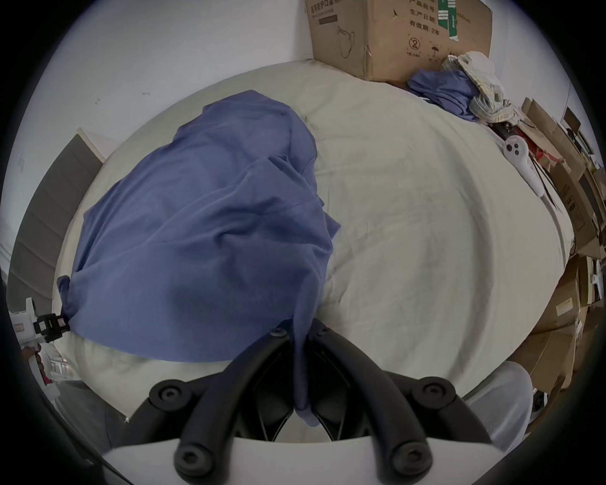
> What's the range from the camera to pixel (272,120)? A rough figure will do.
22 centimetres
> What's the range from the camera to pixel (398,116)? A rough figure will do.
21 centimetres
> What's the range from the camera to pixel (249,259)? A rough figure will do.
13 centimetres
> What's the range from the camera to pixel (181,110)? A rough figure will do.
43 centimetres
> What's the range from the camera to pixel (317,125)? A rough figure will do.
21 centimetres
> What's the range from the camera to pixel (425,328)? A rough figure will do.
10 centimetres
